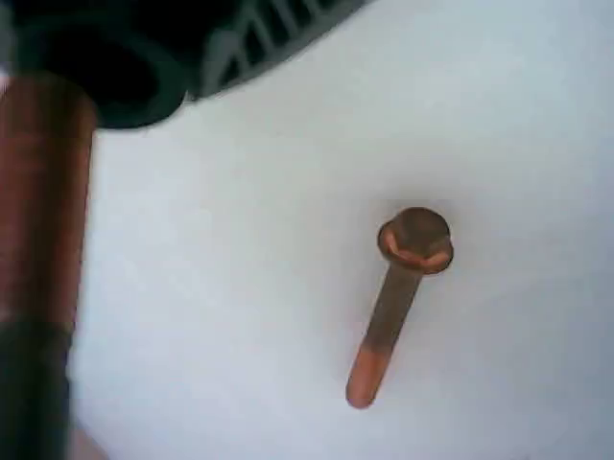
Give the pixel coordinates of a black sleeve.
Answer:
[28, 403]

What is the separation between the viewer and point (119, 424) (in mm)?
191

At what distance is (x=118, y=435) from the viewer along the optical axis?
0.618ft
